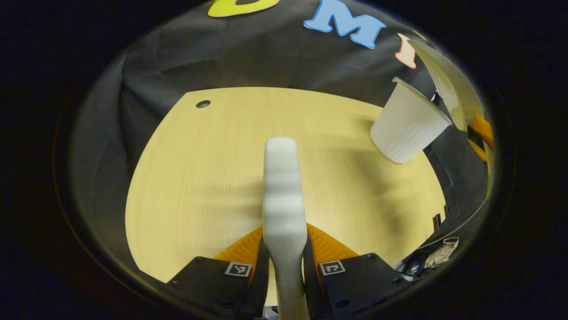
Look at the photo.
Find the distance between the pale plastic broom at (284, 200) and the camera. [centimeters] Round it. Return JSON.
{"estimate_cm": 12}
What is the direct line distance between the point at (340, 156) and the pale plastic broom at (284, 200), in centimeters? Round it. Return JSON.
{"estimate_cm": 28}
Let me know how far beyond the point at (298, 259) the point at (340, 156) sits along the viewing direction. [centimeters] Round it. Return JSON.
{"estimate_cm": 26}
